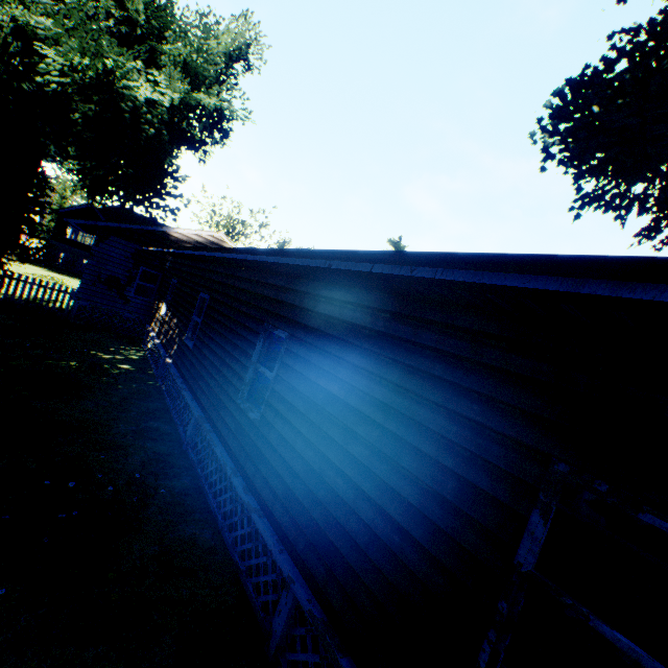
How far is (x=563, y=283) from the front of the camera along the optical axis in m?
1.40

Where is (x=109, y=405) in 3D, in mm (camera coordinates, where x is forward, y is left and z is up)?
(8781, 5914, -1880)

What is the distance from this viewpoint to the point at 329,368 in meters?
4.45

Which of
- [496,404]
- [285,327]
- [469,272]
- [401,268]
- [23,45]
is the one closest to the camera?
[469,272]

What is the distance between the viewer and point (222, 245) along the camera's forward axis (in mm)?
18875

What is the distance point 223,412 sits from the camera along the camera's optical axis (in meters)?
6.68

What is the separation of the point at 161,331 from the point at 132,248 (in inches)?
236

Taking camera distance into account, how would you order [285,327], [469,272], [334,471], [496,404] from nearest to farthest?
[469,272], [496,404], [334,471], [285,327]

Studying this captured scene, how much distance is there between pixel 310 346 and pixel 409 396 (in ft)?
6.51

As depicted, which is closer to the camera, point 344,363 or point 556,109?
point 344,363

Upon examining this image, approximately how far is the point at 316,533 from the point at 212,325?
6192mm

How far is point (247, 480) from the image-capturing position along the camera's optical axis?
5.30 metres

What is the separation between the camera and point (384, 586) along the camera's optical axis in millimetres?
3014

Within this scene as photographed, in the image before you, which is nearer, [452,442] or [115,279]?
[452,442]

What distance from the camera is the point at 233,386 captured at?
6660 millimetres

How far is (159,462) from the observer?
702 centimetres

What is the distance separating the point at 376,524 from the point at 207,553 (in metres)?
3.35

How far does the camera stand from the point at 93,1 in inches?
1016

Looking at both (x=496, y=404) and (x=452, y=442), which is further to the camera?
(x=452, y=442)

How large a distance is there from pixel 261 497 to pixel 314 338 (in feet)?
8.03

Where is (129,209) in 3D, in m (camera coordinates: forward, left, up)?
(31.11, 19.01, 11.62)

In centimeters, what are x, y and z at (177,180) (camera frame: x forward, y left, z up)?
(2919, 1364, 1345)

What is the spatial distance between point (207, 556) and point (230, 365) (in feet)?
11.1
